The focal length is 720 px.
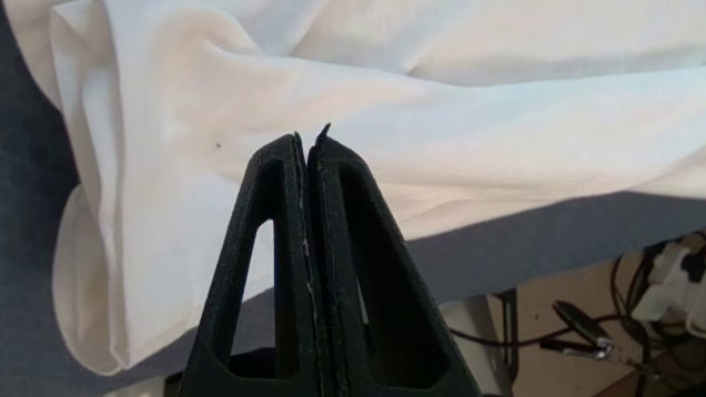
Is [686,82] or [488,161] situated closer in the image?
[488,161]

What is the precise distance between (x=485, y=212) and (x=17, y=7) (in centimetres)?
18.1

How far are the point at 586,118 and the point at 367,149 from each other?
100mm

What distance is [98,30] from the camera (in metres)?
0.158

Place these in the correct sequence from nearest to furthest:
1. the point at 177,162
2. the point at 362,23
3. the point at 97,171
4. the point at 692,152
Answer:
the point at 97,171
the point at 177,162
the point at 362,23
the point at 692,152

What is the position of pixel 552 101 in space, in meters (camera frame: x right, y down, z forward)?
(0.070, -0.035, 0.275)

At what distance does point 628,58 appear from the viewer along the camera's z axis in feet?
1.029

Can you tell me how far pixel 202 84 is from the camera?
19.0 centimetres

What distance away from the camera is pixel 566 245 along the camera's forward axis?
14.24 inches

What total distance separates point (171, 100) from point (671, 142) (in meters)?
0.215

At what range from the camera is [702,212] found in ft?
1.412

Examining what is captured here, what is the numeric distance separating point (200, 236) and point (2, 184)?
2.22 inches

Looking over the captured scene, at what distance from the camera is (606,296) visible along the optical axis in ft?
4.043

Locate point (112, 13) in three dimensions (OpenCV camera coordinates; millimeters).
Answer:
(-54, -41, 155)

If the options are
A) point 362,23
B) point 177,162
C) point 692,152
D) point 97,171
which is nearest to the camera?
point 97,171

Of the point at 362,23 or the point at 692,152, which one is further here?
the point at 692,152

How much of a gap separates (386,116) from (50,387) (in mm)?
143

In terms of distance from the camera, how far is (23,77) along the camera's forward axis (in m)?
0.180

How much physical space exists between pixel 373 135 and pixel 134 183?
8.7cm

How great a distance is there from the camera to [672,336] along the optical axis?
4.347 ft

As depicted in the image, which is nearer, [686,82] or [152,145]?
[152,145]

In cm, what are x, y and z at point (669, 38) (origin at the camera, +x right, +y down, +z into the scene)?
(13.1, -6.8, 32.7)

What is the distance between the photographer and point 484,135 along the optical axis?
252mm
